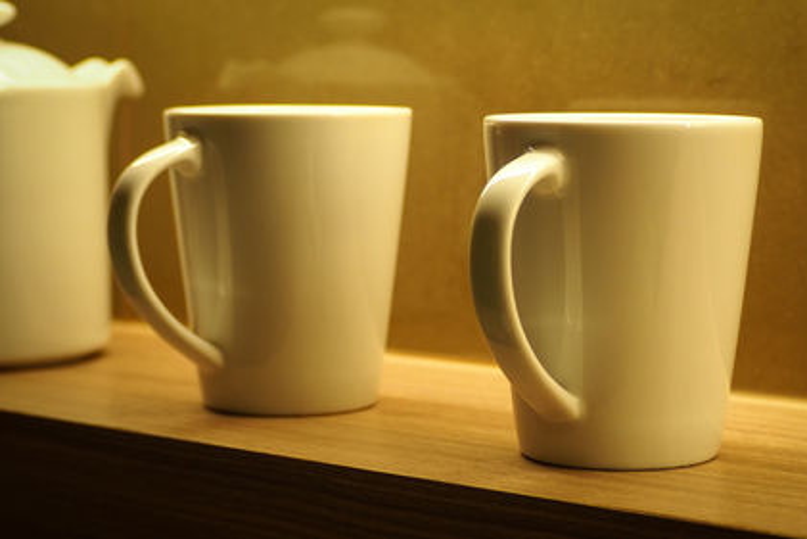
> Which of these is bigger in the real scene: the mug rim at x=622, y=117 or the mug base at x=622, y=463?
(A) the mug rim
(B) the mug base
(A) the mug rim
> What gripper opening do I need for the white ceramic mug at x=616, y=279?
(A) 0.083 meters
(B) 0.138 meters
(A) 0.083 meters
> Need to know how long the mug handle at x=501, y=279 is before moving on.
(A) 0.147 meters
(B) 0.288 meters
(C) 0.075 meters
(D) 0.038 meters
(C) 0.075 meters
